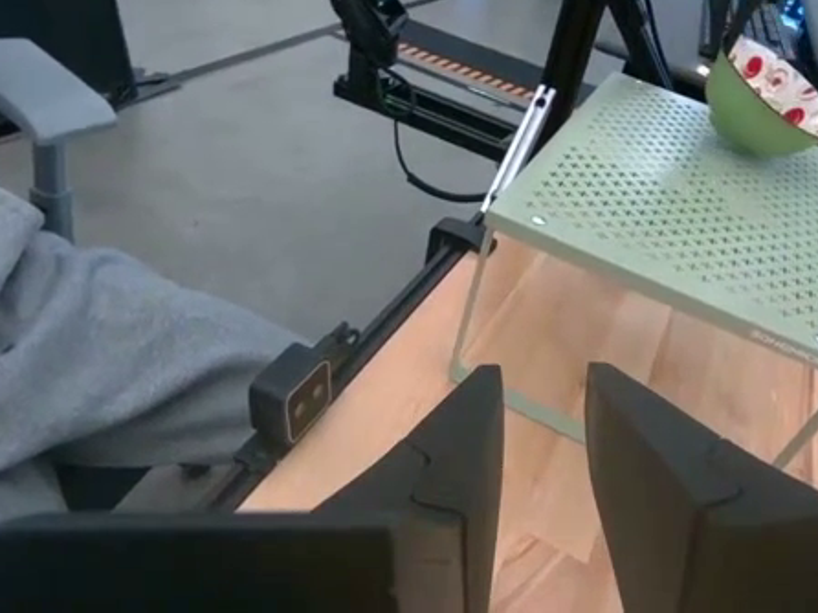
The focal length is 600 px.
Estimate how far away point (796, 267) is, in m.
0.380
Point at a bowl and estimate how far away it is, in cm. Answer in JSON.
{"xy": [773, 116], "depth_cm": 45.5}
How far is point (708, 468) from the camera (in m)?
0.067
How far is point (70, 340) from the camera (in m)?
0.596
